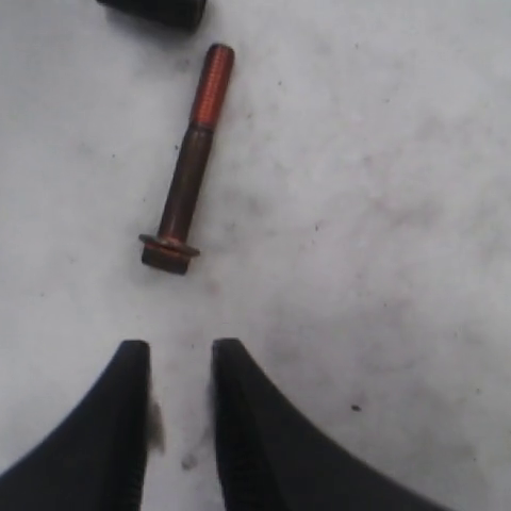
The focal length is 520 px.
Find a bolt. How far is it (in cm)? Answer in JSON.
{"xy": [168, 252], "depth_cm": 16.5}
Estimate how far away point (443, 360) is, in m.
0.174
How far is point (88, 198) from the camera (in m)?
0.180
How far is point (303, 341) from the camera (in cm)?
17.6
